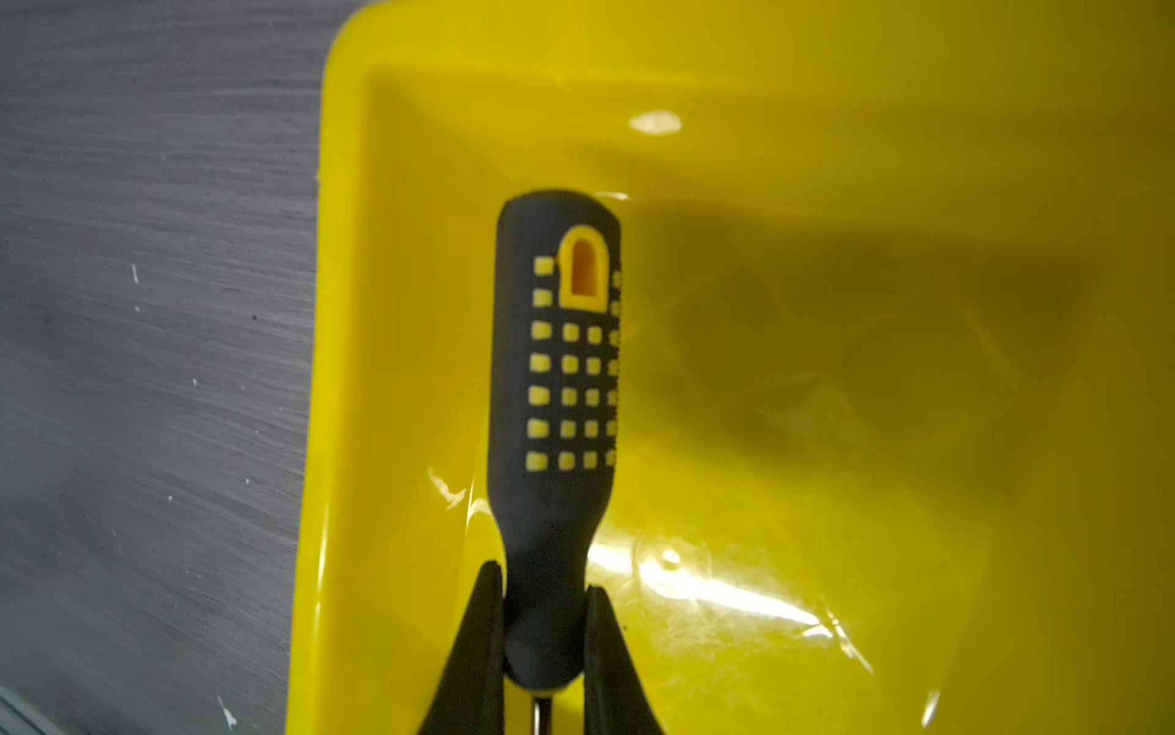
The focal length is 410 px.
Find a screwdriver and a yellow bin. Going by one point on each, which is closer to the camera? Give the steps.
Screwdriver: at (560, 381), depth ≈ 7.0 cm
Yellow bin: at (330, 318), depth ≈ 9.4 cm
Comparison: 7.0 < 9.4
Answer: screwdriver
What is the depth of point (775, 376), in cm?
12.5
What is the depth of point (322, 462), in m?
0.10
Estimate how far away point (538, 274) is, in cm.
6.9
